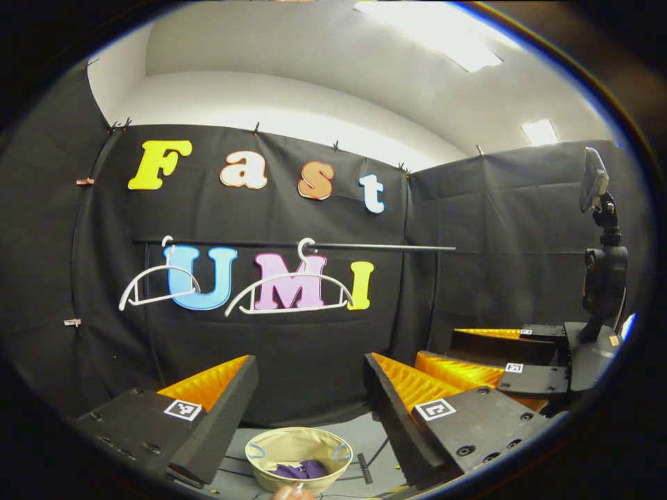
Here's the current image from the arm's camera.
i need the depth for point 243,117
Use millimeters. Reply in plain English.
In this image, the depth of point 243,117 is roughly 1366 millimeters.
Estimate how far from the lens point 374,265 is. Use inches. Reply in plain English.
Point 374,265 appears at a camera distance of 47.2 inches.
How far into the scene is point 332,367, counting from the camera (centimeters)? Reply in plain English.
Point 332,367 has a depth from the camera of 101.7 centimeters.
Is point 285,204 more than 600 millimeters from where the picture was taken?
yep
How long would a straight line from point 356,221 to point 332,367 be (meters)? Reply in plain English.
The estimated distance from point 332,367 to point 356,221 is 0.895 meters.
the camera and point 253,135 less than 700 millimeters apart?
nope
